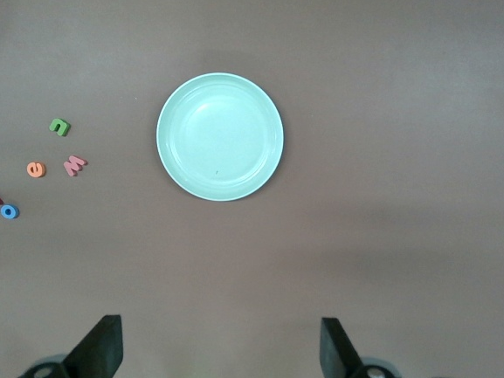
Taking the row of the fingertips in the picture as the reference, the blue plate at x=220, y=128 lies above it.
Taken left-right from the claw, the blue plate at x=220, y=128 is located 2.8 centimetres to the left.
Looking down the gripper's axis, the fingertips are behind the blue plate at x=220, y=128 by 40.0 centimetres.
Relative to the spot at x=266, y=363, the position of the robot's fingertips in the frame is higher.
